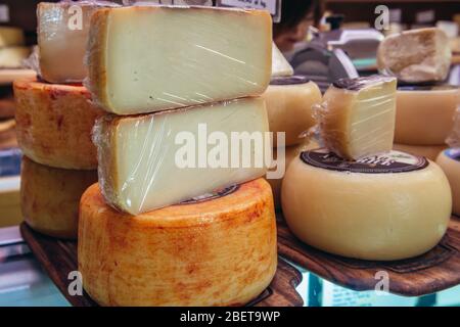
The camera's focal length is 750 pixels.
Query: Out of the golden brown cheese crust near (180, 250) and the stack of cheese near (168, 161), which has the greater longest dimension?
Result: the stack of cheese
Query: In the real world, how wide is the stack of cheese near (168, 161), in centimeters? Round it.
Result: 17 cm
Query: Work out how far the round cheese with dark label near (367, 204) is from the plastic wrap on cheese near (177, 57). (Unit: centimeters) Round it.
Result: 28 cm
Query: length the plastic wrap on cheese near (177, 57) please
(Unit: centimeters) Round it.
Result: 18 cm
